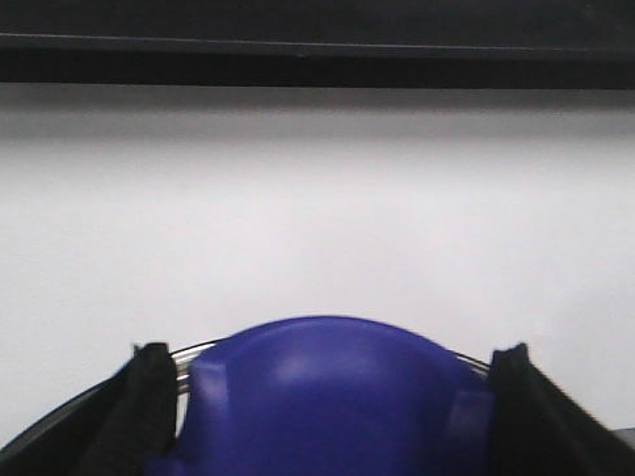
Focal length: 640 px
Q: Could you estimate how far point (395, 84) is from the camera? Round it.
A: 33 centimeters
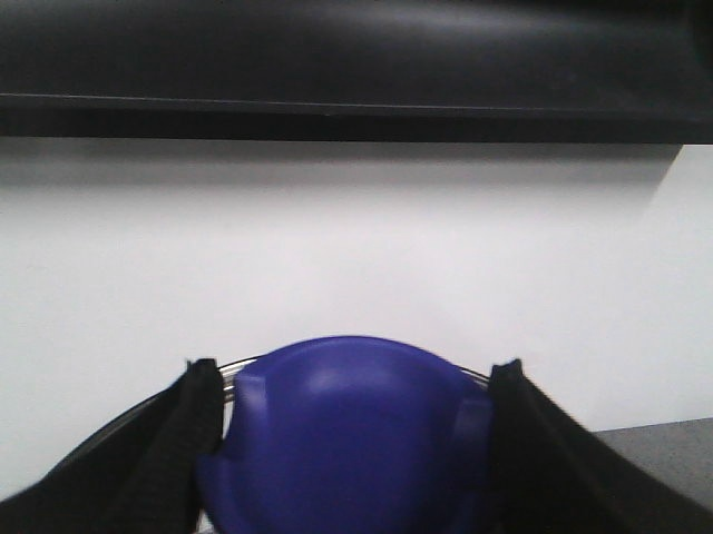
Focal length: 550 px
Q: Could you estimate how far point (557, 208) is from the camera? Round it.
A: 44 centimeters
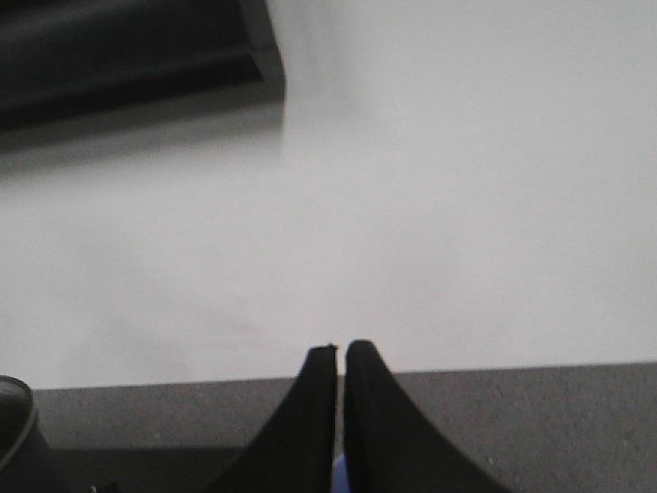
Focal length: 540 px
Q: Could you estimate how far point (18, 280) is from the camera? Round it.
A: 62 centimeters
